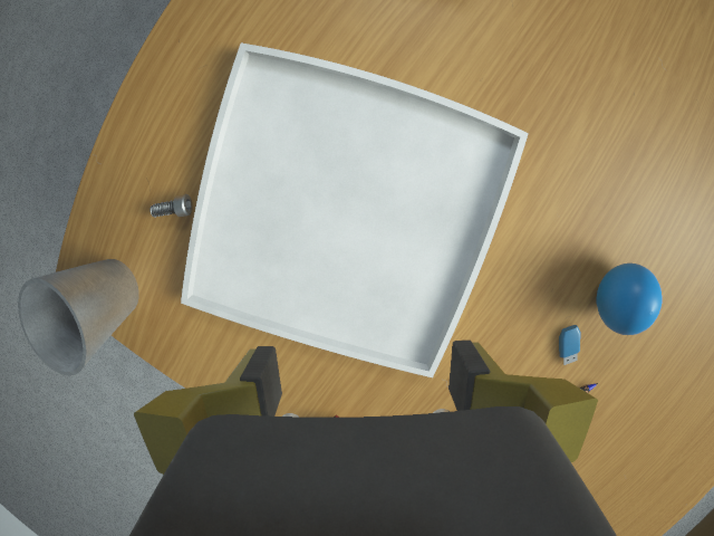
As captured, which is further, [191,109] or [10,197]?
[10,197]

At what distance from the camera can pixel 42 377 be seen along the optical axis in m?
1.25

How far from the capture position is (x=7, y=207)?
3.306ft

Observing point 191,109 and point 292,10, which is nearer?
point 292,10

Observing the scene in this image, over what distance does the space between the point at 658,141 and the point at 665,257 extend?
0.10 m

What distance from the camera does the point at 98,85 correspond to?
893mm

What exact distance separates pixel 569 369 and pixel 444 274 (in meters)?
0.16

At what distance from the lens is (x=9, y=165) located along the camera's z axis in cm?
95.8

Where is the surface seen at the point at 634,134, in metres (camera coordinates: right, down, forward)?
(0.224, -0.108, 0.218)

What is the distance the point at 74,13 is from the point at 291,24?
4.556 ft

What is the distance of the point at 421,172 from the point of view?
23.1cm

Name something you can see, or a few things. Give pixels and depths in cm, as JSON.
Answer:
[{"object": "tray", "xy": [346, 209], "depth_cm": 23.9}, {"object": "cup", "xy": [89, 304], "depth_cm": 19.2}, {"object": "plug", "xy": [569, 344], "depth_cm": 26.2}, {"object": "bolt", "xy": [171, 207], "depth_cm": 23.0}, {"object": "ball", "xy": [629, 298], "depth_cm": 20.7}]

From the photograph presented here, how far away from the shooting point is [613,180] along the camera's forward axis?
9.05 inches

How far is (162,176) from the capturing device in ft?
0.77

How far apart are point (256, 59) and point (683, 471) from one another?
0.77 meters

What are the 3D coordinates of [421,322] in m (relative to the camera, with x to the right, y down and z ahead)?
(0.047, 0.040, 0.261)

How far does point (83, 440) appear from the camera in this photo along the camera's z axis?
135.2cm

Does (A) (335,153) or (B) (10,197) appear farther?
(B) (10,197)
